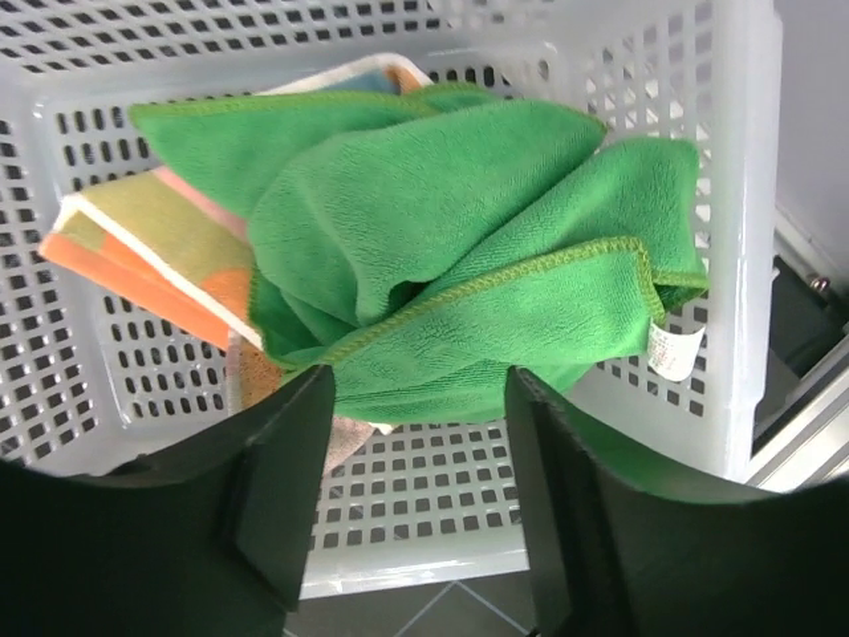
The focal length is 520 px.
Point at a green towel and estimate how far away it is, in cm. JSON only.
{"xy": [446, 235], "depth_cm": 19.3}
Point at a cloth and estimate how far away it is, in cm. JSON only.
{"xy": [122, 231], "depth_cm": 24.4}
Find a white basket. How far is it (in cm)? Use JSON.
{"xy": [104, 385], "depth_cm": 28.6}
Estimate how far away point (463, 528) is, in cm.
22.4
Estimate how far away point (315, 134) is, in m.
0.218
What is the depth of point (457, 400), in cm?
22.2
